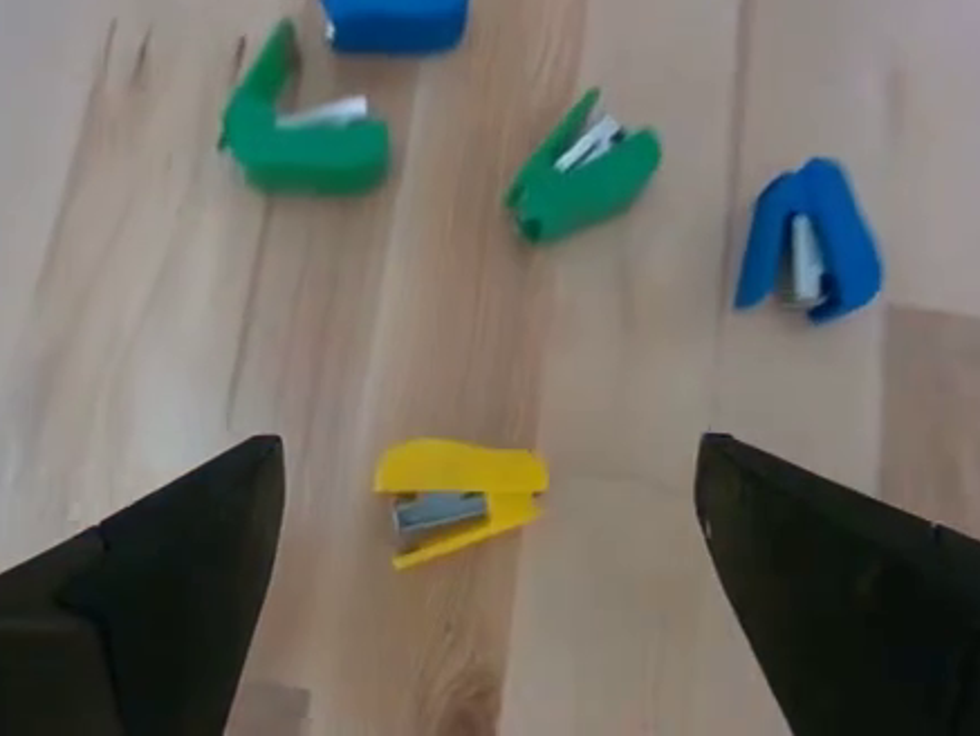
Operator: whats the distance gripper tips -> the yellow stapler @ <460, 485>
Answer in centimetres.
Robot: Looks like 5.4 cm.
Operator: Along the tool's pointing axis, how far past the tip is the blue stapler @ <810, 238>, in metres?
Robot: About 0.081 m.
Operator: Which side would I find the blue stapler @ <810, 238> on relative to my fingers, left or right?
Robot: Confirmed: right.
